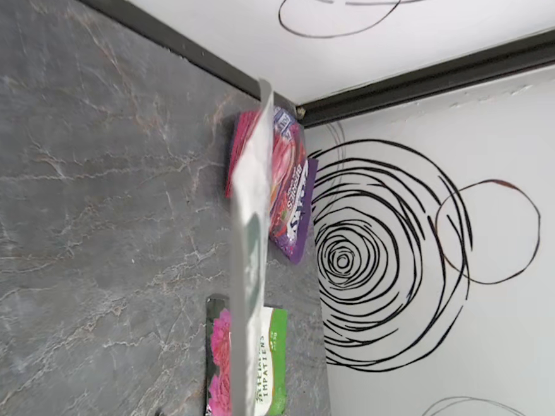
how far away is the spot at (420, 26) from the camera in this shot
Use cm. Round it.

49

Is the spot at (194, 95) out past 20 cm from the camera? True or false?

true

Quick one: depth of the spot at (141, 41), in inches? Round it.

13

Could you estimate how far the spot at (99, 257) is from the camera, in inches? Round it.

11

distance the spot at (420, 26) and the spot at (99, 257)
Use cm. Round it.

41

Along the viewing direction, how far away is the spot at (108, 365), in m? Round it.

0.27

